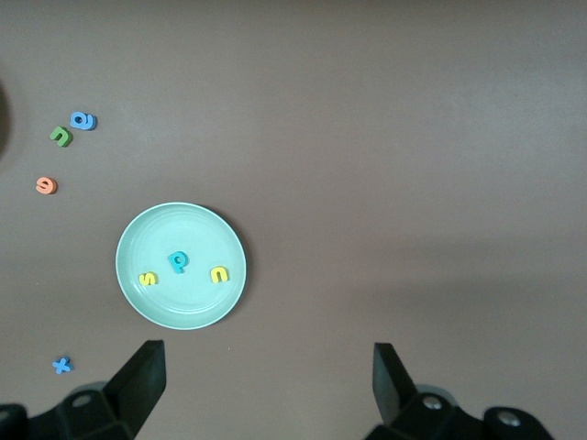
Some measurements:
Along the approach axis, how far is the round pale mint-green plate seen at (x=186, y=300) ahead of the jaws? Around 0.392 m forward.
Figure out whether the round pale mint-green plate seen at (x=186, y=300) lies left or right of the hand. The answer is left.
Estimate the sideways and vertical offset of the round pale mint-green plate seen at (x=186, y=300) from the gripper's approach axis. Shift 0.159 m left and 0.112 m down.
